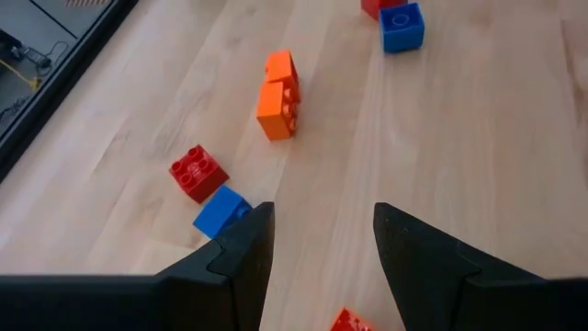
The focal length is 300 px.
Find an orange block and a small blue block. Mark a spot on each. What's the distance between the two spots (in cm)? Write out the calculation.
Orange block: pixel (277, 105), depth ≈ 21.9 cm
Small blue block: pixel (401, 18), depth ≈ 24.6 cm
Offset in the image plane ≈ 12.8 cm
Depth offset = 24.6 - 21.9 = 2.7 cm
Total distance = sqrt(offset in the image plane^2 + depth offset^2) = sqrt(12.8^2 + 2.7^2) = 13.1 cm
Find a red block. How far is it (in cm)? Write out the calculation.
Pixel: (197, 171)
Edges: (181, 188), (213, 159)
Apparent size = sqrt((213 - 181)^2 + (188 - 159)^2) = 43 px
Real size ≈ 3.1 cm
Depth = focal length * real size / apparent size = 300 * 3.1 / 43 = 21.6 cm
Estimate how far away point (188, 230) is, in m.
0.221
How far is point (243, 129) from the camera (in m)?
0.257
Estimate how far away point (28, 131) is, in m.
0.323
